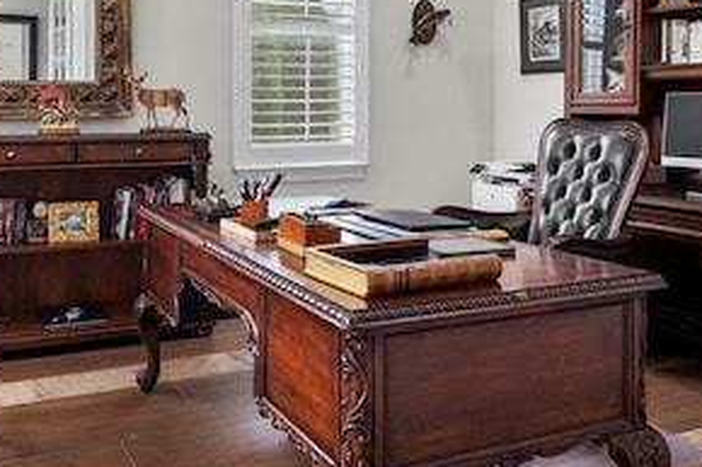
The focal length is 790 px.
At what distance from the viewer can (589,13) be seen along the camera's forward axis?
434cm

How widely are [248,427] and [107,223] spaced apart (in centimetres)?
163

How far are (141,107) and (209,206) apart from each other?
1.75m

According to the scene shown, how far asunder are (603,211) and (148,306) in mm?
1856

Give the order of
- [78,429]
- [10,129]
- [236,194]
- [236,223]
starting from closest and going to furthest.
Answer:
[236,223]
[78,429]
[10,129]
[236,194]

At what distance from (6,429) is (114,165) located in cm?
147

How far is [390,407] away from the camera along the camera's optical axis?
1.65 meters

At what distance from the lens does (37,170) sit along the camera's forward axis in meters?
3.85

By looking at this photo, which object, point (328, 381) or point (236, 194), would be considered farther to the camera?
point (236, 194)

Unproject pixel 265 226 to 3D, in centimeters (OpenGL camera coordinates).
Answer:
(-26, 2, -231)

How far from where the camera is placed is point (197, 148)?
4.00 metres

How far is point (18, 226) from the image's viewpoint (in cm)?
377

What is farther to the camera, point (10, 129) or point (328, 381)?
point (10, 129)

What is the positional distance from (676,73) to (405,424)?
3009 mm

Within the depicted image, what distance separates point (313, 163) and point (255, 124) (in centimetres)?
45

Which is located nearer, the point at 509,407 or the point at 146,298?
the point at 509,407

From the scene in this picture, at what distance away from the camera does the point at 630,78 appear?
4133 mm

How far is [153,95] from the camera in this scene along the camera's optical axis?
3.99 m

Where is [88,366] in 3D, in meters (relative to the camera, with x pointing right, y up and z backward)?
(-1.23, -0.62, -3.60)

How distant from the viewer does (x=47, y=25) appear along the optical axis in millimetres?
3912

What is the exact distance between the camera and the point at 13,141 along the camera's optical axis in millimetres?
3524

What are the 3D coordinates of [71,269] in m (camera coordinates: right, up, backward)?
(-1.53, -0.20, -4.15)

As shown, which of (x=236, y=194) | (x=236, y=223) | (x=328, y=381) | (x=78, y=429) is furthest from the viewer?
(x=236, y=194)
